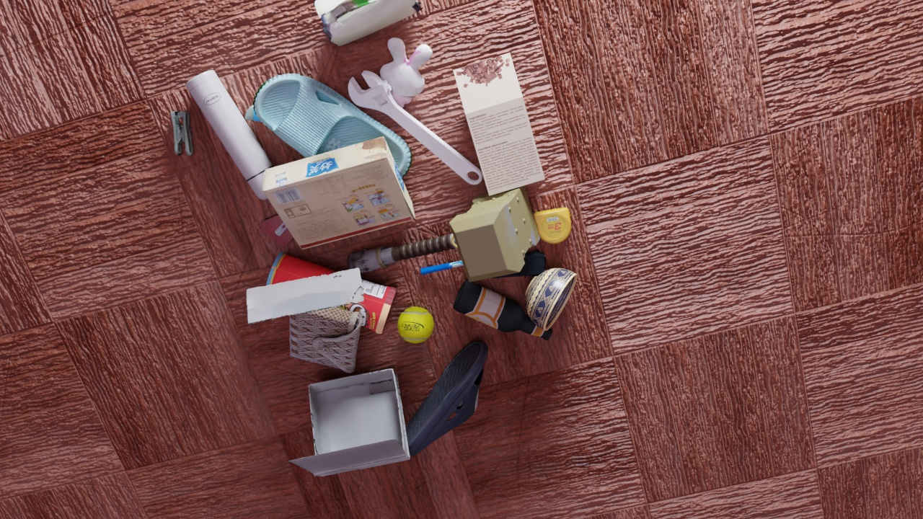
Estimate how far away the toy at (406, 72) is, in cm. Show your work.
Opposite edges: (419, 45), (403, 106)
Real span across the line of sight ~ 10.3 cm
Apparent span = sqrt((419 - 403)**2 + (106 - 45)**2) = 63 px
Focal length ~ 660 px
Distance from the camera = focal length * real span / apparent span = 660 * 10.3 / 63 = 107.9 cm
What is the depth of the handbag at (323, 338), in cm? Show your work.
Opposite edges: (289, 321), (365, 321)
Real span across the line of sight ~ 13.6 cm
Apparent span = 365 - 289 = 76 px
Distance from the camera = focal length * real span / apparent span = 660 * 13.6 / 76 = 118.1 cm
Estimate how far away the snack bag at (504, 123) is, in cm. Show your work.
Opposite edges: (482, 60), (518, 187)
Real span across the line of sight ~ 21.7 cm
Apparent span = sqrt((518 - 482)**2 + (187 - 60)**2) = 132 px
Distance from the camera = focal length * real span / apparent span = 660 * 21.7 / 132 = 108.5 cm
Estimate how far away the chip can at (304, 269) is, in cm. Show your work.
Opposite edges: (270, 270), (389, 310)
Real span across the line of sight ~ 22.3 cm
Apparent span = sqrt((389 - 270)**2 + (310 - 270)**2) = 126 px
Distance from the camera = focal length * real span / apparent span = 660 * 22.3 / 126 = 116.8 cm
